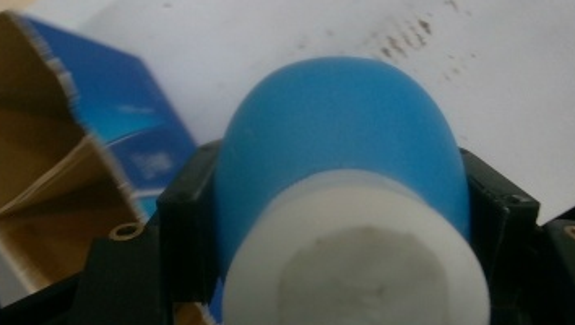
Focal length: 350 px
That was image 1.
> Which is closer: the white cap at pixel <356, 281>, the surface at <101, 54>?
It looks like the white cap at pixel <356, 281> is nearer.
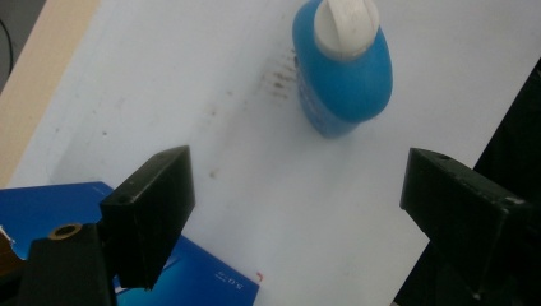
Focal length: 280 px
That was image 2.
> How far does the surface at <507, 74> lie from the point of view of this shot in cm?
Somewhere near 30 cm.
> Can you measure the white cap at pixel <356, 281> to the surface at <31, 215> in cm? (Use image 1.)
Around 29 cm.
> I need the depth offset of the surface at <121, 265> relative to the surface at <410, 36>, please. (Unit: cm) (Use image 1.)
Around -28 cm, I think.
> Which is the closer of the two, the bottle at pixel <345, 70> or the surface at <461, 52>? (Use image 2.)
The bottle at pixel <345, 70> is in front.
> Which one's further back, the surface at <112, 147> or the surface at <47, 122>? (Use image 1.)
I think the surface at <47, 122>.
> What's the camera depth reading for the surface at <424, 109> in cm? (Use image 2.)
About 31 cm from the camera.
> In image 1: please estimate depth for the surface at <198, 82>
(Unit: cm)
The camera is 38 cm from the surface at <198, 82>.
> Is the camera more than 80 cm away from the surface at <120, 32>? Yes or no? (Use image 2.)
No.
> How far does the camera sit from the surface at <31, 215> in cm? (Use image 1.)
The depth is 27 cm.
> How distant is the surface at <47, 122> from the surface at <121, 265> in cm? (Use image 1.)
Around 35 cm, point to point.
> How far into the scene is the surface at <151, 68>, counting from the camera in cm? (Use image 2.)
Roughly 35 cm.
